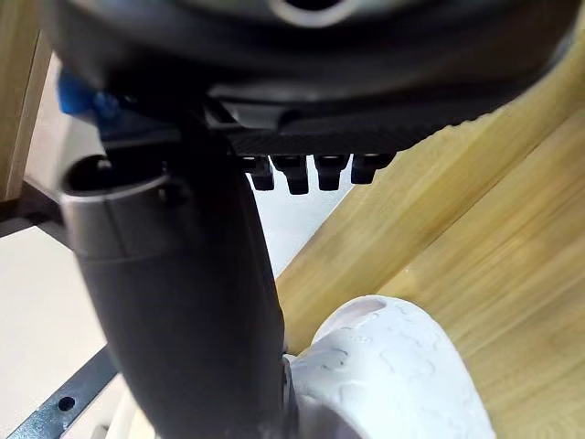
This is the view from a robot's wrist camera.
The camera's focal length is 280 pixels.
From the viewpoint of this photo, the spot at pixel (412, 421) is 0.093 metres away.
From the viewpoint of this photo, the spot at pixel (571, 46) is 0.111 metres away.
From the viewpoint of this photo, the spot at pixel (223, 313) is 0.055 metres away.
